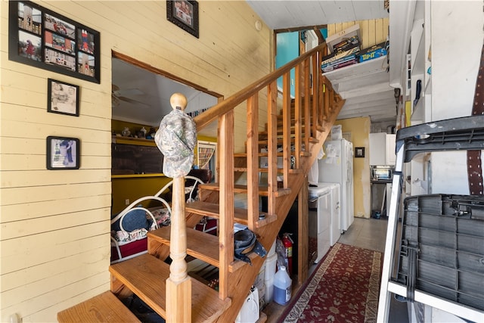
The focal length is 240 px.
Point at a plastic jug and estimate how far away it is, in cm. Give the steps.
Pixel: (282, 287)
Edge pixels: (282, 265), (282, 304)
Size in the image = 304 - 265 = 39 px
True size ≈ 34.5 cm
Distance = focal length × true size / size in the image = 240 × 34.5 / 39 = 212.3 cm
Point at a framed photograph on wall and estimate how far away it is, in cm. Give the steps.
Pixel: (62, 97)
Edge pixels: (47, 80), (78, 116)
Size in the image = √((78 - 47)² + (116 - 80)²) = 48 px
True size ≈ 28.1 cm
Distance = focal length × true size / size in the image = 240 × 28.1 / 48 = 140.5 cm
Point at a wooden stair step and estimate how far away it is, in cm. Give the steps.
Pixel: (197, 246)
Edge pixels: (151, 231), (244, 264)
Size in the image = √((244 - 151)² + (264 - 231)²) = 99 px
True size ≈ 65.3 cm
Distance = focal length × true size / size in the image = 240 × 65.3 / 99 = 158.3 cm
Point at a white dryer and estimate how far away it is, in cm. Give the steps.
Pixel: (324, 216)
Edge pixels: (318, 261), (324, 183)
Size in the image = √((324 - 318)² + (261 - 183)²) = 78 px
True size ≈ 97.9 cm
Distance = focal length × true size / size in the image = 240 × 97.9 / 78 = 301.2 cm
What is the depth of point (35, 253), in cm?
135.5
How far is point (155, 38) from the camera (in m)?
1.938
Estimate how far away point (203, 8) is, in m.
2.367
